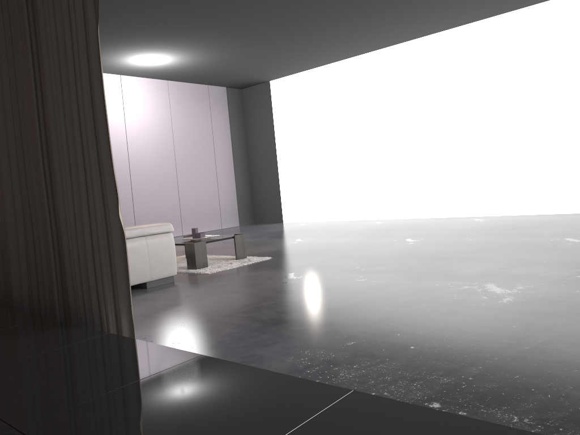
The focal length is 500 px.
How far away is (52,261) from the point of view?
2.38m

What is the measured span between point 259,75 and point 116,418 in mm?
9293

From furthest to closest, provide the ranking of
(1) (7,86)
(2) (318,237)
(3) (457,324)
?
1. (2) (318,237)
2. (1) (7,86)
3. (3) (457,324)

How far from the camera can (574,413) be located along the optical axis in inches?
58.8

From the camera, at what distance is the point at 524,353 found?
6.57ft

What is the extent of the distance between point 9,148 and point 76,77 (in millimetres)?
810

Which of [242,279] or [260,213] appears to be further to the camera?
[260,213]

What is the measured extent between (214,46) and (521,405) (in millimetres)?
7053

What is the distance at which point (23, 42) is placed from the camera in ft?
7.94

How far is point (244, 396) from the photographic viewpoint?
3.65 ft

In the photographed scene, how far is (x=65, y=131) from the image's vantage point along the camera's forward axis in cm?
219

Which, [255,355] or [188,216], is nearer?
[255,355]

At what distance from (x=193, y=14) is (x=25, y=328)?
16.7ft

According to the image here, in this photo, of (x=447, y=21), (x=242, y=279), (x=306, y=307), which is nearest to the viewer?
(x=306, y=307)

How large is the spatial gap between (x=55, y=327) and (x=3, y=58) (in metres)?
1.52

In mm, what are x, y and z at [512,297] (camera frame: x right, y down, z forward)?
(1274, 600, 2868)

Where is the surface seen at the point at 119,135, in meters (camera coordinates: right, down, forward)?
(-2.99, -1.01, 8.79)

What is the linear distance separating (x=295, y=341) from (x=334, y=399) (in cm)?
141

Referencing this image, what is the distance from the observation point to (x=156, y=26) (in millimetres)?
6552

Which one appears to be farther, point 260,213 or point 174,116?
point 260,213

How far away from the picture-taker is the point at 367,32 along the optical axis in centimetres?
773

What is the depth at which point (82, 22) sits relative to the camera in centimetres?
204

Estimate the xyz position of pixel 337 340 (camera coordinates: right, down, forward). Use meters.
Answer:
(0.23, 0.71, 2.40)
